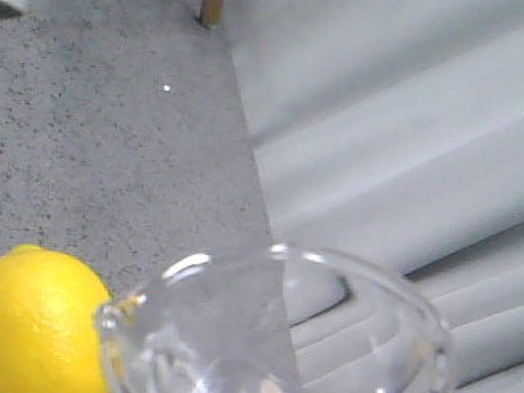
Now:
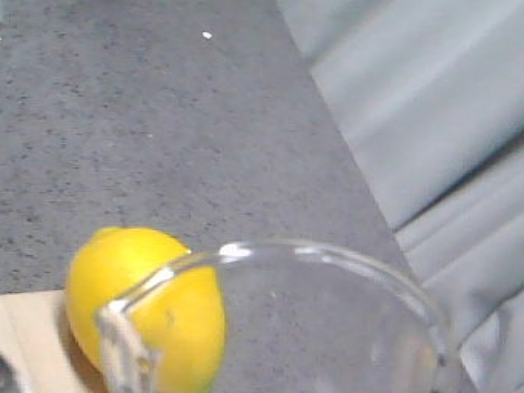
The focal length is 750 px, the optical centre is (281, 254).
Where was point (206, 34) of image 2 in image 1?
[166, 87]
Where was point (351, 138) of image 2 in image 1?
[276, 225]
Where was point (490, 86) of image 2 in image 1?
[416, 211]
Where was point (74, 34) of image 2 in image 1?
[40, 48]
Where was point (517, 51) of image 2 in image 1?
[447, 186]
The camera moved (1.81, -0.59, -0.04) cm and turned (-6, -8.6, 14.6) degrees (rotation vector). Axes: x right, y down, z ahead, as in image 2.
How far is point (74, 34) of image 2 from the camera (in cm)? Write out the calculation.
In image 1: (40, 48)
Lens distortion: small
With the camera's turn undone = (40, 48) rotated by (6, 8.6, -14.6) degrees = (100, 26)
Disparity in x = 100 - 74 = 26 px
Pixels from centre = 100 - 281 = -181 px
Depth = (focal length * move right - pixels from centre * move ahead) / disparity = (750 * 1.81 - (-181) * (-0.04)) / 26 = (1357.5 - 7.24) / 26 = 1350.26 / 26 = 51.9 cm
